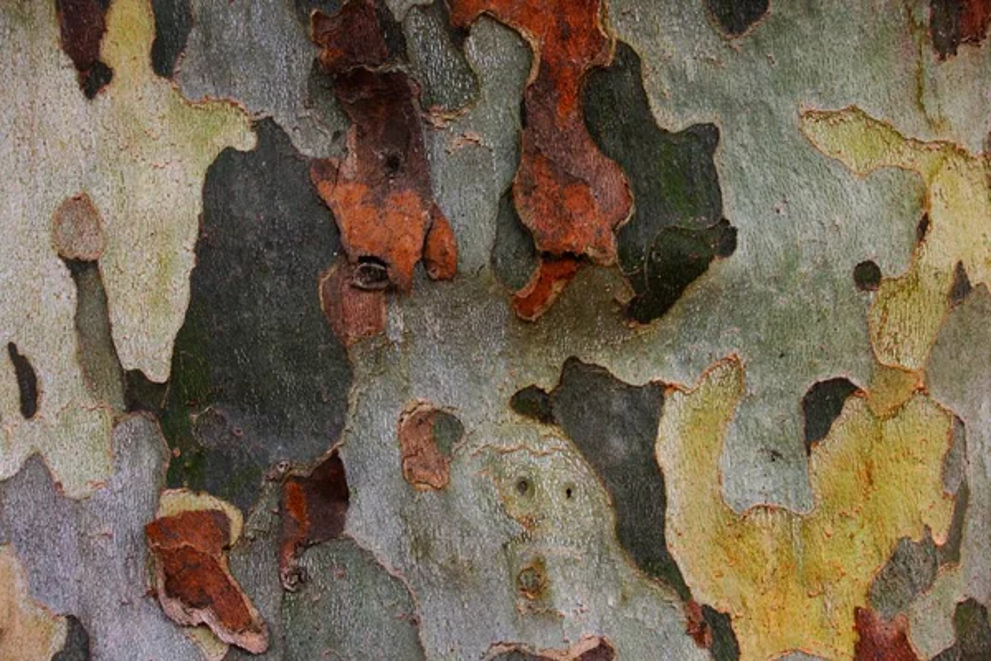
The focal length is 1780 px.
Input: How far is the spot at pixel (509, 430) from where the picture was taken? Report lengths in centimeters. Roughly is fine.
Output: 61 centimeters
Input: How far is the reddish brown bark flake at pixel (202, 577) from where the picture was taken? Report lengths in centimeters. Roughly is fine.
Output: 62 centimeters
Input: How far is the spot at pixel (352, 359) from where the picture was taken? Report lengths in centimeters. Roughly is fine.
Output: 61 centimeters
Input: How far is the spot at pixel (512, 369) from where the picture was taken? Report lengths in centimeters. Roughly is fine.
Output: 61 centimeters
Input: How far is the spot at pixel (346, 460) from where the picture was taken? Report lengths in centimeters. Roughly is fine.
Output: 61 centimeters
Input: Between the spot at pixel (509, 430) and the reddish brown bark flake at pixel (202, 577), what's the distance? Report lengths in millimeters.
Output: 120 millimeters
